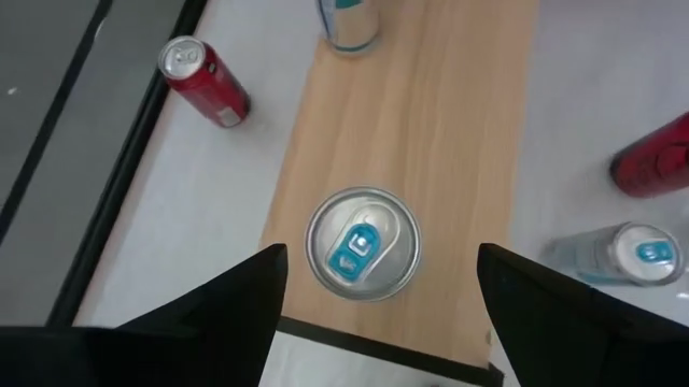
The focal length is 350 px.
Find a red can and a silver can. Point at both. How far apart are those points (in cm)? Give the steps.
Red can: at (197, 74), depth ≈ 37.5 cm
Silver can: at (362, 231), depth ≈ 15.3 cm
Offset in the image plane ≈ 22.4 cm
Depth offset = 37.5 − 15.3 = 22.2 cm
Straight-line distance = √(offset in the image plane² + depth offset²) = √(22.4² + 22.2²) = 31.5 cm
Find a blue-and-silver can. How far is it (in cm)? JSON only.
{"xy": [350, 17], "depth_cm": 28.3}
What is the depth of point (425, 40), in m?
0.319
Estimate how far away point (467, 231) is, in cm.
27.4
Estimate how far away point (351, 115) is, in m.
0.310
